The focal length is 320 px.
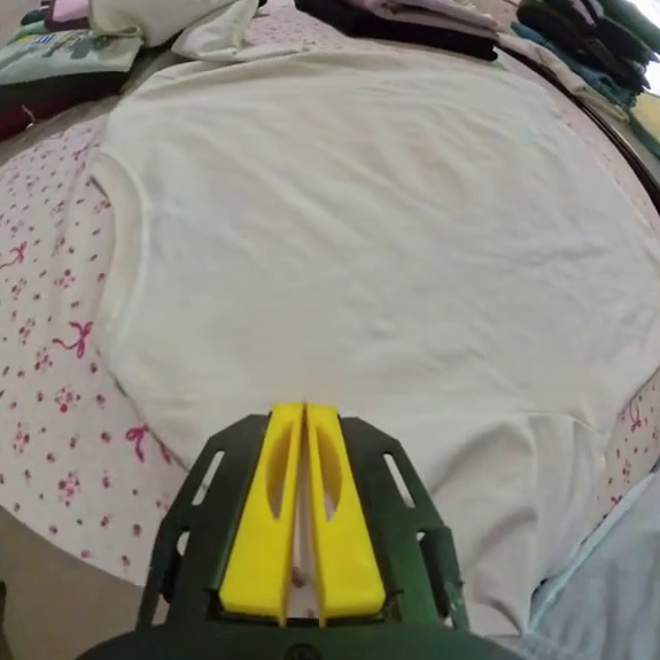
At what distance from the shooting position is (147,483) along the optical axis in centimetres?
14.1

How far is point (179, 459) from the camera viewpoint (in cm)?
15.0

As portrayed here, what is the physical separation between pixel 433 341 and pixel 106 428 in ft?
0.674

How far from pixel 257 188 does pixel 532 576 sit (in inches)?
12.94

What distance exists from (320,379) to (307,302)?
49 millimetres

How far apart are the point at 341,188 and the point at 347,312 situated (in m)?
0.109

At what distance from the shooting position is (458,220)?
0.829 feet

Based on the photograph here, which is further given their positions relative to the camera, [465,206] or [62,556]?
[465,206]

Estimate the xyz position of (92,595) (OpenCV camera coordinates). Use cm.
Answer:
(-14.3, 14.9, 11.2)

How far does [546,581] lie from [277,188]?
34.7 centimetres

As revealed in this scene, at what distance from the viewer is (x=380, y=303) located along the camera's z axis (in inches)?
8.15

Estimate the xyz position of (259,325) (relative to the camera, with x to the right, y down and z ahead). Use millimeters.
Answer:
(-41, -4, 189)

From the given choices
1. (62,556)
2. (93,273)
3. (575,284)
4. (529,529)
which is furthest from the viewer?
(575,284)

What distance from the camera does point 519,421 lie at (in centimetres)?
19.0

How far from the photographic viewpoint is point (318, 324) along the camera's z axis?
195 millimetres

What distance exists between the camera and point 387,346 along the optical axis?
0.642 feet

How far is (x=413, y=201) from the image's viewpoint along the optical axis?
25.2 cm

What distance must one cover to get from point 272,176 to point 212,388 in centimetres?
17.1

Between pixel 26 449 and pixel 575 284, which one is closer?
pixel 26 449

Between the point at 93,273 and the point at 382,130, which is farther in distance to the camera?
the point at 382,130

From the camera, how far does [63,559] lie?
117mm

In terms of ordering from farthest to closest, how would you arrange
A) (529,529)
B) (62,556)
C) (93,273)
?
(93,273), (529,529), (62,556)

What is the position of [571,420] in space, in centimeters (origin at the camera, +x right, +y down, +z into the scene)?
(18.2, 5.6, 19.8)
